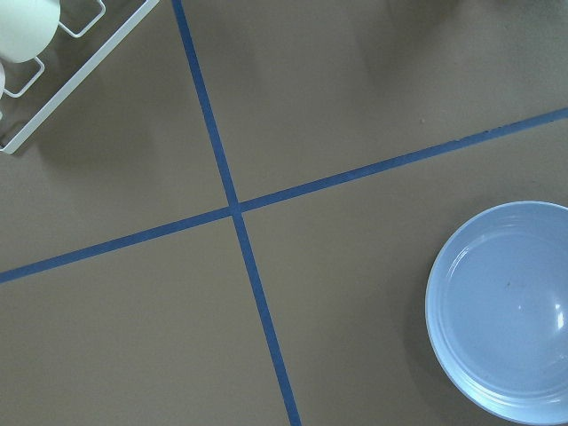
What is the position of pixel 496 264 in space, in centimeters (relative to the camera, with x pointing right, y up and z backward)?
(20.4, -4.8, -39.6)

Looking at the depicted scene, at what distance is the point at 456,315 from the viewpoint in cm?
39.2

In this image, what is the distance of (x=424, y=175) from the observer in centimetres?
40.9

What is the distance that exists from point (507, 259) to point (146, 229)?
1.151 feet

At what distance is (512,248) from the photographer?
0.396 metres

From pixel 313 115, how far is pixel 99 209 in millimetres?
233

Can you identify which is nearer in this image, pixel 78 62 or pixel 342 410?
pixel 342 410

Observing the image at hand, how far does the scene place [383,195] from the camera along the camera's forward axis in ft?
1.338

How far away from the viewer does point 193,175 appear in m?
0.412

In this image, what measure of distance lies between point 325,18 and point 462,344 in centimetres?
35.2

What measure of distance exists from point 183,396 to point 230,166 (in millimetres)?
226

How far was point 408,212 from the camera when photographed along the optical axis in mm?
406

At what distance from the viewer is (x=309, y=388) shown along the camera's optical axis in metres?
0.391

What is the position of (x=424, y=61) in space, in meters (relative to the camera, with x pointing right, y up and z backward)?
(0.143, 0.157, -0.421)

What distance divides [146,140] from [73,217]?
10.5cm

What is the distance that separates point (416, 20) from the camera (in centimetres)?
42.6

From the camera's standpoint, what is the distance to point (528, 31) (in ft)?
1.390

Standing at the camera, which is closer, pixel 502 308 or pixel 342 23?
pixel 502 308

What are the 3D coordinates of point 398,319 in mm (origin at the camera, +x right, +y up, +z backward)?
(110, -99, -396)

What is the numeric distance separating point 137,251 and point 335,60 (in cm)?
27.6
